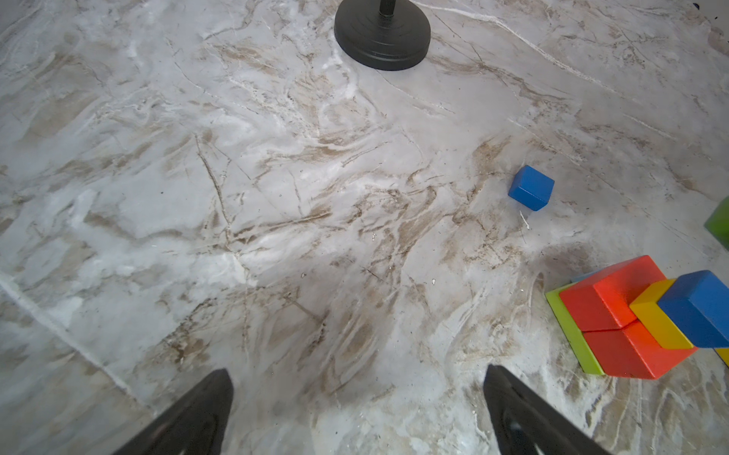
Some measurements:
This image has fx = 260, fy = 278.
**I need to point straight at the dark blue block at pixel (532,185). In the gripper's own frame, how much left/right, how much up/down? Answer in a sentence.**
The alignment correction needed for the dark blue block at pixel (532,185) in the gripper's own frame is 16.3 centimeters to the right and 2.3 centimeters up.

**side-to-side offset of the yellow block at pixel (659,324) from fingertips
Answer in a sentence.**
Lining my fingers up with the yellow block at pixel (659,324) takes a sideways move of 18.7 centimeters to the right.

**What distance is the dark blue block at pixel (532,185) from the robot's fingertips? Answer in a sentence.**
The gap between the jaw tips and the dark blue block at pixel (532,185) is about 23.6 centimeters.

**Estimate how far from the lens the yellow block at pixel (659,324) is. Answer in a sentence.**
The camera is separated from the yellow block at pixel (659,324) by 15.9 centimeters.

